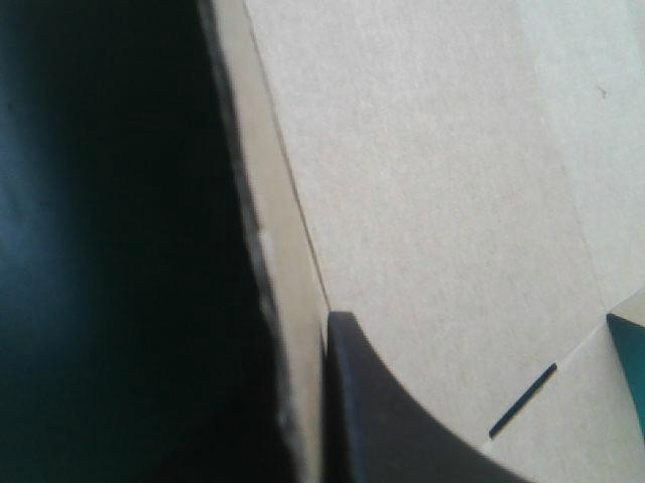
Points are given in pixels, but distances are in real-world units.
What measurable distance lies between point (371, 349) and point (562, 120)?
0.711 feet

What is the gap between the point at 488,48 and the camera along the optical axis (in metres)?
0.239

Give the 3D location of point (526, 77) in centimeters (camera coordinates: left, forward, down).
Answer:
(-10.4, 25.1, -7.0)

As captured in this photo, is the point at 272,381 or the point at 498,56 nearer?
the point at 272,381

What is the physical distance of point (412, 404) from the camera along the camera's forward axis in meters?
0.078

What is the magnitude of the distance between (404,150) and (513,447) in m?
0.134

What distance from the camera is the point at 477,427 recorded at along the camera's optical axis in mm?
204

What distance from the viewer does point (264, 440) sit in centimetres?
6.8

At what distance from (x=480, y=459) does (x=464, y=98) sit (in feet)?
0.621

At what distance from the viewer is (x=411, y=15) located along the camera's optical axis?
217 mm

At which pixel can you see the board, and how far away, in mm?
(433, 201), 209 mm

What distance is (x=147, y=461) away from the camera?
13.2cm

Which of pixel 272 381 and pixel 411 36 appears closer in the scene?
pixel 272 381

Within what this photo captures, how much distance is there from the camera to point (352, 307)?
0.592 ft

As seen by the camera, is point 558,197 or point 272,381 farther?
point 558,197

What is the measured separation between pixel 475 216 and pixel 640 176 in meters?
0.140

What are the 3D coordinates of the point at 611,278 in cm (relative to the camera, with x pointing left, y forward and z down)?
(-15.4, 26.5, 3.2)

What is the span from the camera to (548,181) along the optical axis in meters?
0.250
